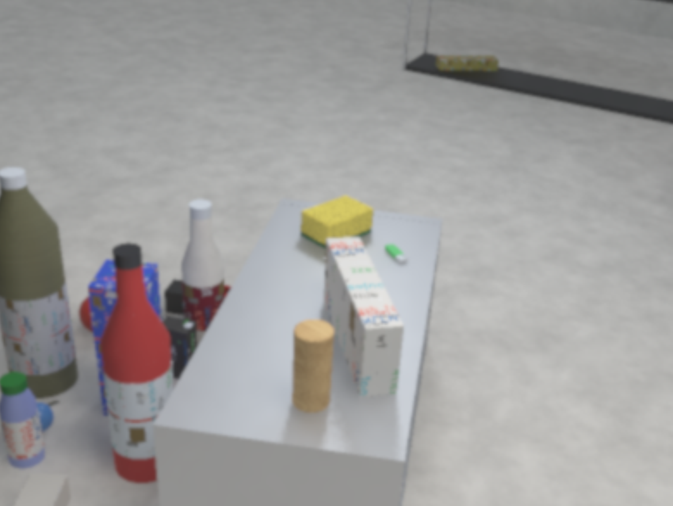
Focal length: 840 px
How far back from the lens is the bottle at (135,368) (millimetres)? Answer: 938 mm
What's the front-to-back distance from the cylinder at (313,365) to point (406,503), relative to the camera (millimetres)? Answer: 220 mm
Give me the depth of the box at (363,316). Answer in millimetres. Answer: 817 mm
In this picture, how far from the camera is point (242,71) (millimetres)? Answer: 2512 mm
Verify: point (370,135) has smaller depth from the camera than point (54,232). Answer yes or no. Answer: no
